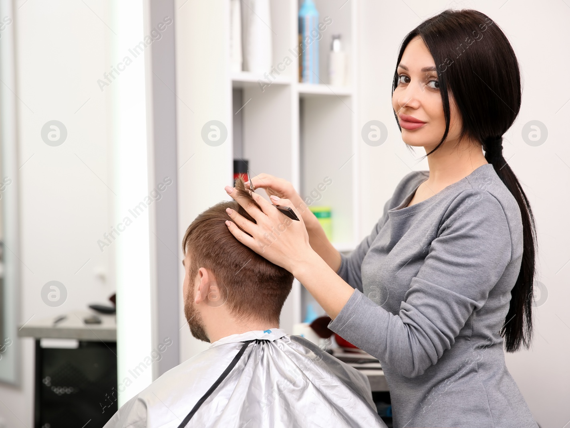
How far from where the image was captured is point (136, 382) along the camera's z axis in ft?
6.34

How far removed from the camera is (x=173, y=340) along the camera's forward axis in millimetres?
2087

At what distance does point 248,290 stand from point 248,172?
949mm

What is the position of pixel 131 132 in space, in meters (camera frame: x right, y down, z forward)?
(-0.55, -0.29, 1.85)

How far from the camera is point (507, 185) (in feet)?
3.94

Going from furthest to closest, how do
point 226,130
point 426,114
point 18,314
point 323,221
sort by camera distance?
point 323,221
point 226,130
point 18,314
point 426,114

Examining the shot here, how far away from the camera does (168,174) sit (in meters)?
2.04

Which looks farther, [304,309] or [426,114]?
[304,309]

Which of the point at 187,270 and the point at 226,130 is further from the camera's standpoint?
the point at 226,130

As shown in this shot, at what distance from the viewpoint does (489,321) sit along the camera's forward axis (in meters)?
1.10

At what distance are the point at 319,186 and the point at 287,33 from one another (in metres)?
0.70

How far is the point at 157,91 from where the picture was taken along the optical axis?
1.99 m

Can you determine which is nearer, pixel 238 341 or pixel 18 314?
pixel 238 341

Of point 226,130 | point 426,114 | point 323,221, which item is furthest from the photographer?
point 323,221

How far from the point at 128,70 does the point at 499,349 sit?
1463 millimetres

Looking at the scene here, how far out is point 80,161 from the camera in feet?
5.54

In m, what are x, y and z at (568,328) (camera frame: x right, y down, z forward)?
(0.91, 0.36, 1.63)

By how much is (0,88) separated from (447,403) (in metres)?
1.40

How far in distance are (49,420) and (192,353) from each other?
0.55m

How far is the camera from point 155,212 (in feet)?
6.52

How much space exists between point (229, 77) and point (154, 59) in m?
0.33

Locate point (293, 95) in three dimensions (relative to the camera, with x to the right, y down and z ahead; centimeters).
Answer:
(4, -47, 207)

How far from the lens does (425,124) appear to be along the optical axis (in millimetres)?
1141
